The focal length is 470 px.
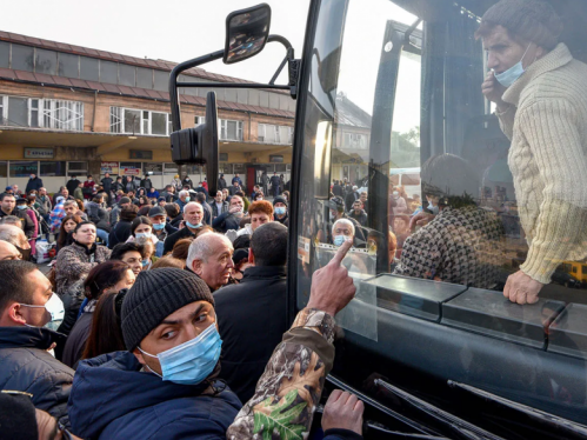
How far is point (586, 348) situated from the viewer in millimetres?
1255

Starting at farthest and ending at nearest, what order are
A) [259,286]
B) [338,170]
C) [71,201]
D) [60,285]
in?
[71,201] → [60,285] → [259,286] → [338,170]

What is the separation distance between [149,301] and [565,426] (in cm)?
129

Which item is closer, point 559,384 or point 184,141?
point 559,384

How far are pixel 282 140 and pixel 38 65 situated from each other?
1440 centimetres

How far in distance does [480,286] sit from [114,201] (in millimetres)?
18739

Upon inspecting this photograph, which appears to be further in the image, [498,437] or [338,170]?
[338,170]

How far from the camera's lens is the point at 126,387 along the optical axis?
1486mm

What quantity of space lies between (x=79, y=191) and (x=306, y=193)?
17642mm

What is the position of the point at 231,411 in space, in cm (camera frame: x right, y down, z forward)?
(-20, 61, 152)

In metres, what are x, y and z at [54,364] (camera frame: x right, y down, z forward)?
(-1.03, 0.62, 2.10)

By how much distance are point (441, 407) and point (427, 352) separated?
181 millimetres

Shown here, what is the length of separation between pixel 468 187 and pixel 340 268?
0.52 metres

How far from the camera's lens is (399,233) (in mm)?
1798

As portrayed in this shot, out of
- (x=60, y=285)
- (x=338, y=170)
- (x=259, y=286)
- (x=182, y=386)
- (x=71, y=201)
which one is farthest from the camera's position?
(x=71, y=201)

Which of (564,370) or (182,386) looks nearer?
(564,370)

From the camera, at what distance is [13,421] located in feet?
3.57

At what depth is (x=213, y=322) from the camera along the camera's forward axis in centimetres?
173

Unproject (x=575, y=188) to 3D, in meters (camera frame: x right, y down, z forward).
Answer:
(0.81, -0.09, 1.33)

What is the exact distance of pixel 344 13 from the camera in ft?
6.66

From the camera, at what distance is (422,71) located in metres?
1.85

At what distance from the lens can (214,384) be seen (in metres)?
1.66

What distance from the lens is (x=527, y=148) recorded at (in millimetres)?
1422
